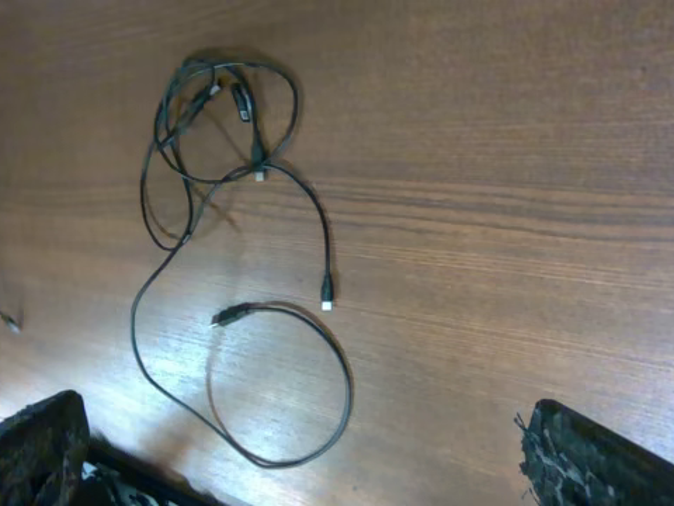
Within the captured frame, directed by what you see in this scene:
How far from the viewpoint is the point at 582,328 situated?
29.8cm

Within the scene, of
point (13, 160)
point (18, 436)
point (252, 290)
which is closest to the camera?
point (18, 436)

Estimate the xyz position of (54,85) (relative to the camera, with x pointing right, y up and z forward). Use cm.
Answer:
(-34.5, 20.5, 53.2)

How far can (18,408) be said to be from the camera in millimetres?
694

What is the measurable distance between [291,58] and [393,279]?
198 millimetres

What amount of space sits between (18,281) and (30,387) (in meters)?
0.165

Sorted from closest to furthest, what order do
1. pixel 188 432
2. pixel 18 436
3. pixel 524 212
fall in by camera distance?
pixel 18 436 < pixel 524 212 < pixel 188 432

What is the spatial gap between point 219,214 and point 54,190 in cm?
28.6

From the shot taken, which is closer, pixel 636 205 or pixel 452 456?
pixel 636 205

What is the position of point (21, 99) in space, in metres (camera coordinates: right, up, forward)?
(-0.413, 0.202, 0.570)

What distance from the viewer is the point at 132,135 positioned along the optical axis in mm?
476

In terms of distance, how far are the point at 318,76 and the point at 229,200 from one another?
0.139m

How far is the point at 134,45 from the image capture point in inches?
17.96

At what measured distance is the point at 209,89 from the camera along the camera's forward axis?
1.356 ft

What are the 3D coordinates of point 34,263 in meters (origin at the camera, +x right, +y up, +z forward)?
(-0.423, -0.015, 0.610)

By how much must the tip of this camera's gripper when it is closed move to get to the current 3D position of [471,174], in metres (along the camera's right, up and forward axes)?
(0.097, 0.088, 0.223)

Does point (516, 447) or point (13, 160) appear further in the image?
point (13, 160)

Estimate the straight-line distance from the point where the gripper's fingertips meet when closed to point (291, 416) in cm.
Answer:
35.2

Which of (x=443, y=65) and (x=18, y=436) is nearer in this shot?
(x=18, y=436)

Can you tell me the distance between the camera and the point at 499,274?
317 millimetres

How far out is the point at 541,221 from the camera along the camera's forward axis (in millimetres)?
300

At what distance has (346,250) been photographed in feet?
1.221

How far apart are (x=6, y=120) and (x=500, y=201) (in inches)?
25.52

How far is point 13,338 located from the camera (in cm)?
67.0

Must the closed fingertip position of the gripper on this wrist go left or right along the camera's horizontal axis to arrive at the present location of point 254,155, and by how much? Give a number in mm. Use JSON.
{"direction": "left", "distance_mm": 67}

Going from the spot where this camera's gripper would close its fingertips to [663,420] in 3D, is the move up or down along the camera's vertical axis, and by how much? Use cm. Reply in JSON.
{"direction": "down", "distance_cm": 6.7}

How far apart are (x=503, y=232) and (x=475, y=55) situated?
11.9 centimetres
